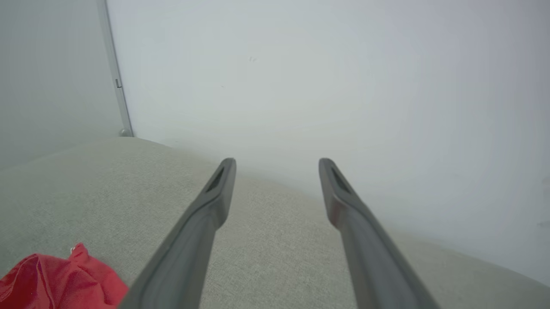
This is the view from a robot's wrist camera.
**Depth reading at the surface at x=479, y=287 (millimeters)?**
286 mm

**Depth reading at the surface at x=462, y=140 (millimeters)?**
434 mm

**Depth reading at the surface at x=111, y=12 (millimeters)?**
776 mm

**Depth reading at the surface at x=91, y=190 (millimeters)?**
385 mm

